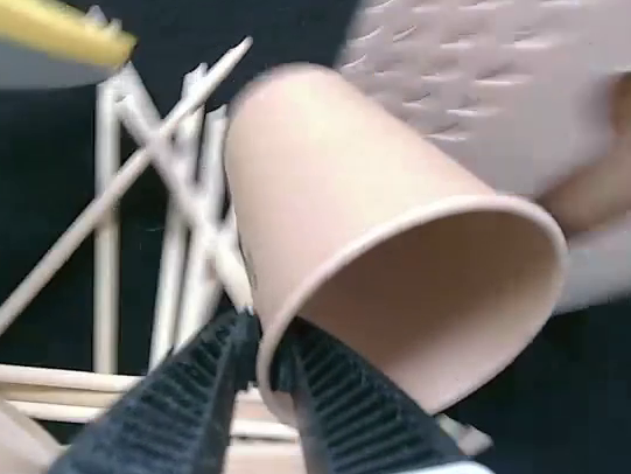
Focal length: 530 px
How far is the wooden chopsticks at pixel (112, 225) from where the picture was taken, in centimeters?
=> The wooden chopsticks at pixel (112, 225) is at a depth of 21.0 centimeters.
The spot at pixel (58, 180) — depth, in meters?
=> The distance from the camera to the spot at pixel (58, 180) is 0.212 meters.
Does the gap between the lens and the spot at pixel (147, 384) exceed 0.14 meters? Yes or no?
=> no
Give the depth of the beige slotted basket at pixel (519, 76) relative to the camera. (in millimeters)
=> The depth of the beige slotted basket at pixel (519, 76) is 155 millimeters.
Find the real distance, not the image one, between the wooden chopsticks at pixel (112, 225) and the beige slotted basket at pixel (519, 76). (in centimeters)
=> The wooden chopsticks at pixel (112, 225) and the beige slotted basket at pixel (519, 76) sit about 15.6 centimeters from each other.
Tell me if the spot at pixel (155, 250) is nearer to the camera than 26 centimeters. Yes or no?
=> yes
